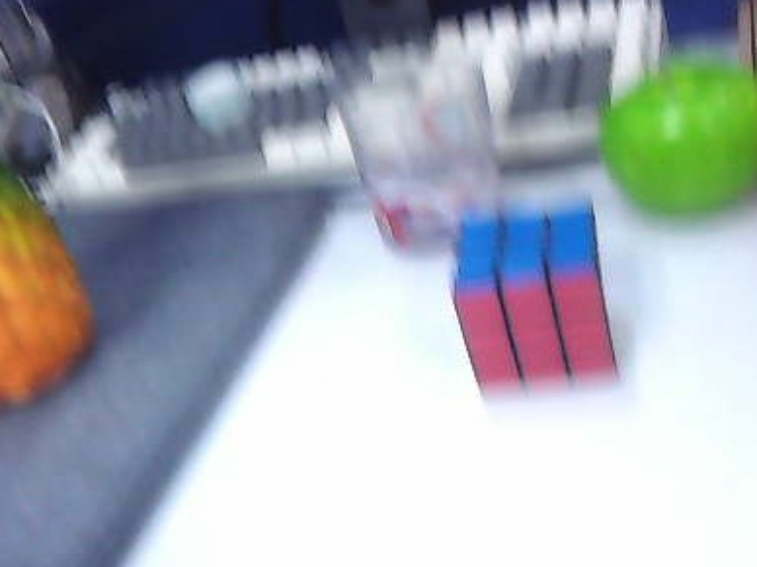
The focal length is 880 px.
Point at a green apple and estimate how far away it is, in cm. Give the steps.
Pixel: (687, 141)
Opposite edges: (688, 63), (688, 211)
Apparent span = 211 - 63 = 148 px
True span ~ 7.4 cm
Distance from the camera = focal length * true span / apparent span = 880 * 7.4 / 148 = 44.0 cm
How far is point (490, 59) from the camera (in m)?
0.589
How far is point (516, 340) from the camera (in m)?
0.371
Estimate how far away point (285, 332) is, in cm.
48.2
